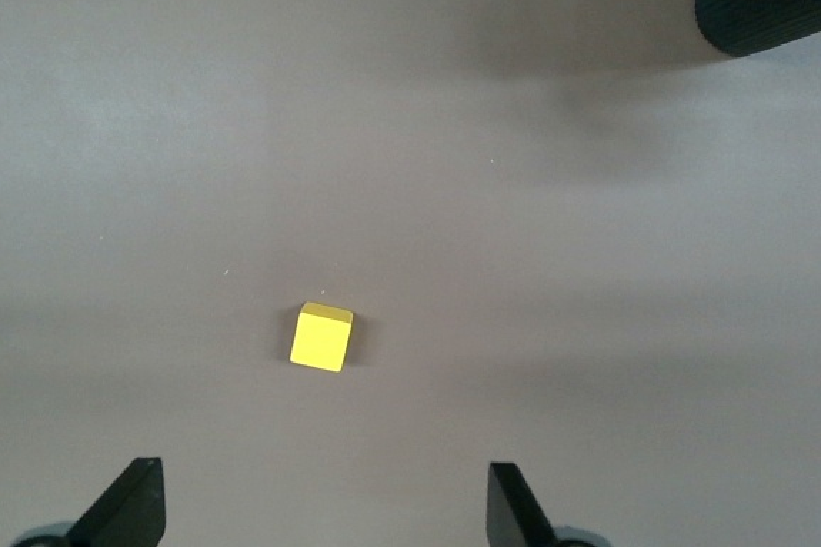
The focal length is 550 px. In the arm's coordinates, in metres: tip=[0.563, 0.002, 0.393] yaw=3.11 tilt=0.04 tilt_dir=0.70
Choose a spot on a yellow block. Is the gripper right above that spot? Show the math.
Yellow block: pixel (324, 326)
Spot straight below the gripper: (363, 279)
Gap right in the picture ≈ -0.036 m
Gap up in the picture ≈ -0.037 m
Picture right, in the arm's axes = (cos(yaw), sin(yaw)) = (cos(3.11), sin(3.11)) = (-1.000, 0.032)
Picture up, in the arm's axes = (-sin(yaw), cos(yaw)) = (-0.032, -1.000)
Move = gap right × picture right + gap up × picture up = -0.036 × (-1.000, 0.032) + (-0.037) × (-0.032, -1.000) = (0.037, 0.036) m
New position = tip + move = (0.563, 0.002) + (0.037, 0.036) = (0.600, 0.038) m
Distance to move = √(0.037² + 0.036²) = 0.052 m
Lined up (within 0.02 m)? 0.052 ≥ 0.02, so no
